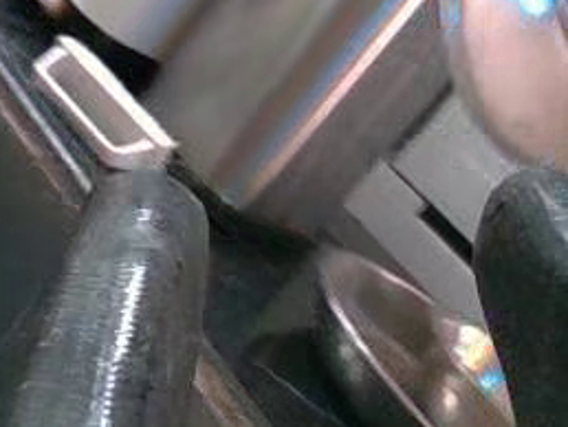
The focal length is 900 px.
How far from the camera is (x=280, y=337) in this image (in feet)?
1.308

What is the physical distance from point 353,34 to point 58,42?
0.494ft

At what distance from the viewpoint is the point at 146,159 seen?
1.382ft

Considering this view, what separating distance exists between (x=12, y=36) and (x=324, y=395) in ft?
0.825

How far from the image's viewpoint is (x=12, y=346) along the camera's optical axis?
0.067 metres

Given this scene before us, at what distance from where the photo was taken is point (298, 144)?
46.0cm

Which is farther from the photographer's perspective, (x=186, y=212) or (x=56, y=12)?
(x=56, y=12)

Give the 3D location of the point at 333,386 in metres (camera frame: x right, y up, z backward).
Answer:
(0.021, -0.075, -0.389)

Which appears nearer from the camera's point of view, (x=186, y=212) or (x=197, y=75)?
(x=186, y=212)

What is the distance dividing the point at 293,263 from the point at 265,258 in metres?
0.028

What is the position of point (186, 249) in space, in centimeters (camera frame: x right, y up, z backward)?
(-1.0, -0.3, -8.6)

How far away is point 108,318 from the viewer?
0.222 ft

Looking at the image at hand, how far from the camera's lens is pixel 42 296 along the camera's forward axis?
0.238 feet

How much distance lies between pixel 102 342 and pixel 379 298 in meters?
0.409

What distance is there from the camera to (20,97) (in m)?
0.412

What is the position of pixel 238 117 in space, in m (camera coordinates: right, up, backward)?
(-0.024, 0.050, -0.452)

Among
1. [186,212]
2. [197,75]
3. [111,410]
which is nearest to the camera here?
[111,410]

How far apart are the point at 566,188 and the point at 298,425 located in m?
0.265

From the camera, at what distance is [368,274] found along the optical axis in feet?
1.547

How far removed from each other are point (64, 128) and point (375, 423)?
0.649ft

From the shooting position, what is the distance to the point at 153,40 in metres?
0.494

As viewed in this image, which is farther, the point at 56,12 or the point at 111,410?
the point at 56,12

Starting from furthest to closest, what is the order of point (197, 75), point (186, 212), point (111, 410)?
1. point (197, 75)
2. point (186, 212)
3. point (111, 410)
